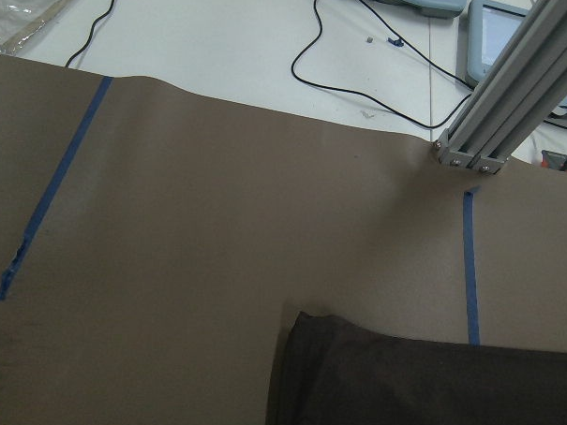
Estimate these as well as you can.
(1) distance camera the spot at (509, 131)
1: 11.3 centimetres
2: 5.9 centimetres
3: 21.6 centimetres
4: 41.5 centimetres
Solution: 4: 41.5 centimetres
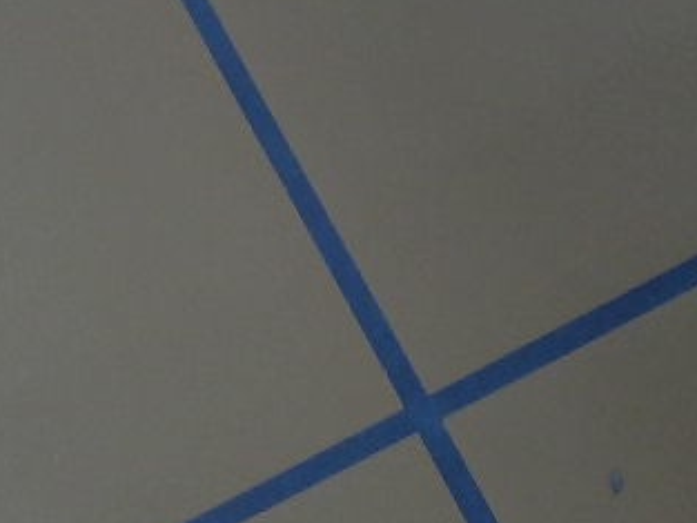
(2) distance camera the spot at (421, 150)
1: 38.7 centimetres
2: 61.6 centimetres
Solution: 1: 38.7 centimetres
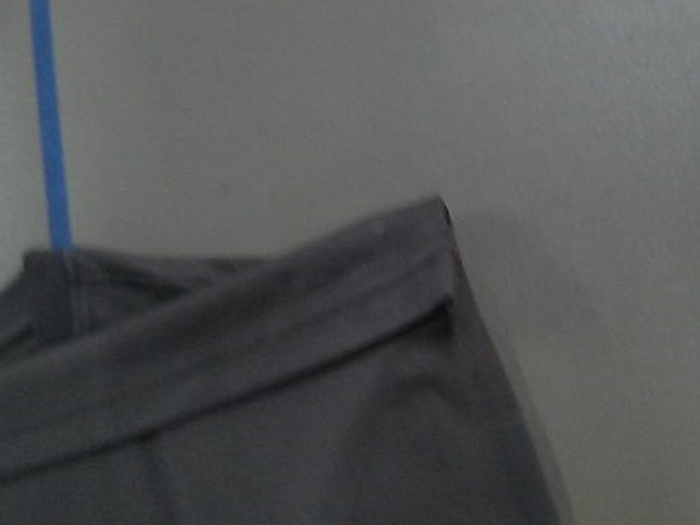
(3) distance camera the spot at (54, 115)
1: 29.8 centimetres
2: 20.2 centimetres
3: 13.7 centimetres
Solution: 1: 29.8 centimetres
